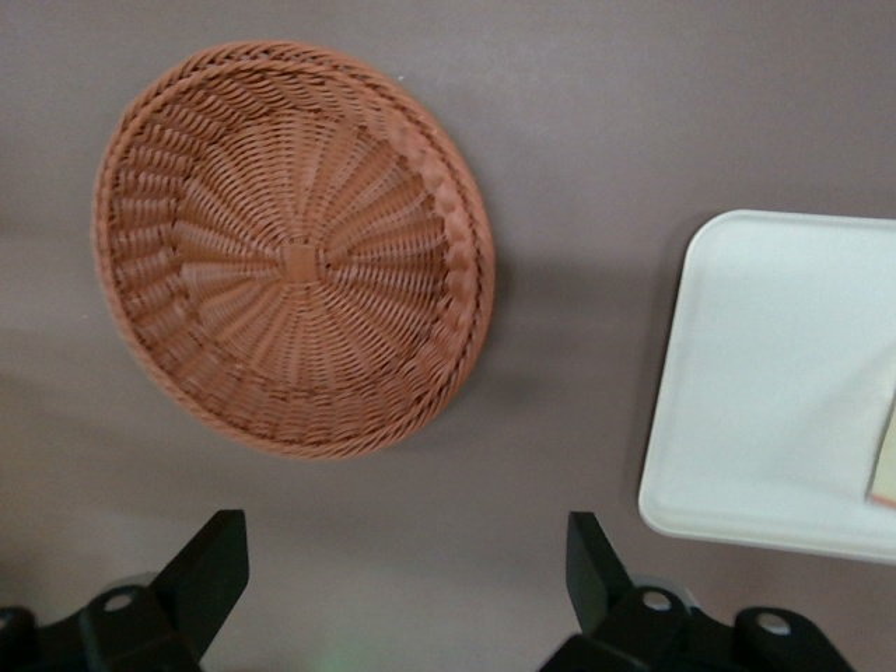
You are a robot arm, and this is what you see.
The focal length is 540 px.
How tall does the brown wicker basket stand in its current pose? approximately 2.4 in
